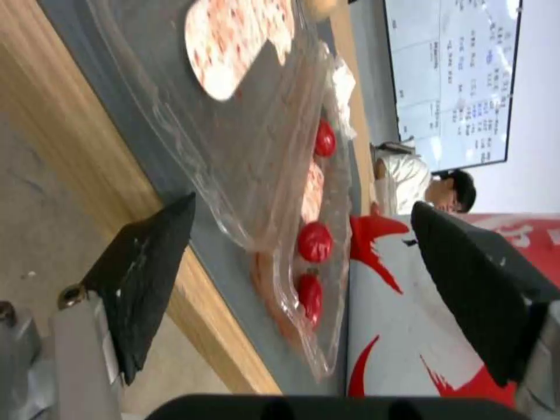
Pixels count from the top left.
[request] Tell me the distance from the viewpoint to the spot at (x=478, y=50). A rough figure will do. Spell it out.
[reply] Two thousand three hundred ninety-two millimetres.
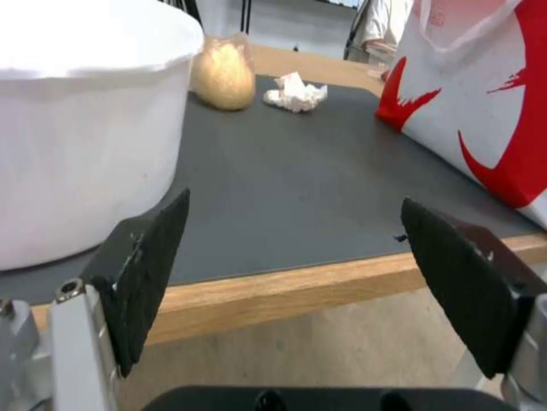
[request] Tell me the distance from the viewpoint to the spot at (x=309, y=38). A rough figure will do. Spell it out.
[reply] Three thousand one hundred forty-three millimetres.
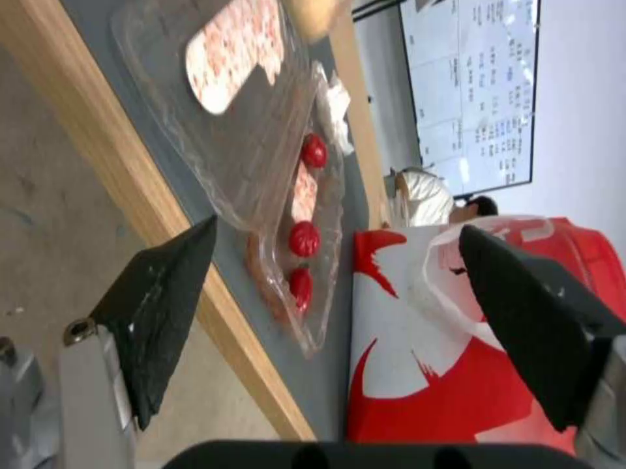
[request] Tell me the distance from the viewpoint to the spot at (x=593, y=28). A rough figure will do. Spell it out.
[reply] Two thousand two hundred eight millimetres.
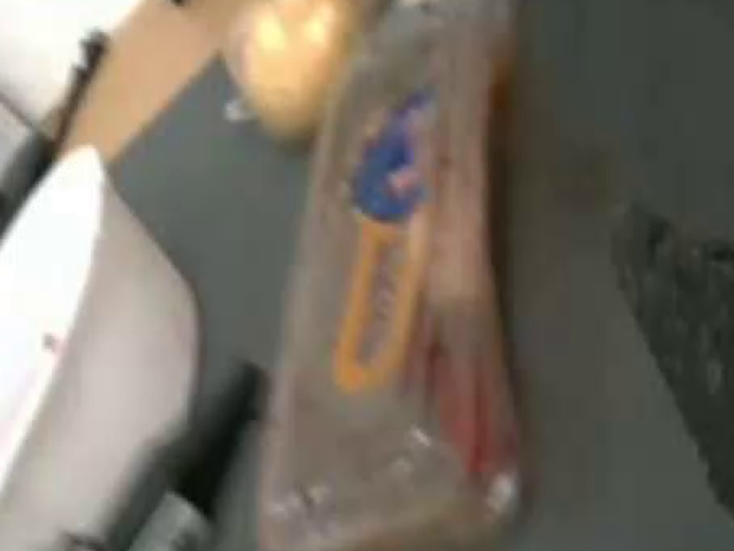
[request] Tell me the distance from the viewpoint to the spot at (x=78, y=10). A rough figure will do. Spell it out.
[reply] One thousand eight millimetres.
